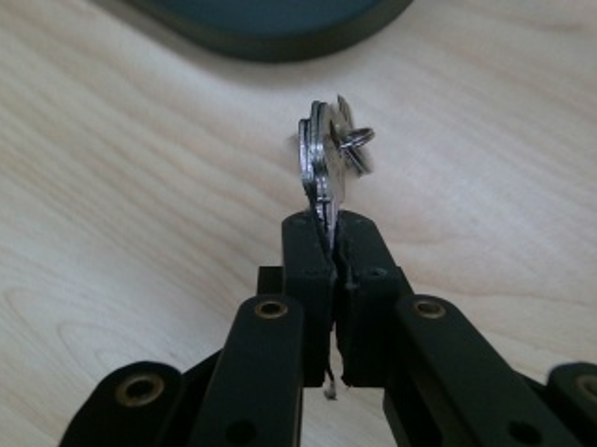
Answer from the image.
[request] what is distance of the point at (403, 86) to the camera
A rough figure will do.
[reply] 6 inches.
[request] what is distance of the point at (112, 338) to the camera
A rough figure will do.
[reply] 7 inches.
[request] what is distance of the point at (416, 136) to the camera
A rough figure will do.
[reply] 6 inches.
[request] what is distance of the point at (51, 108) to the camera
A rough figure will do.
[reply] 7 inches.
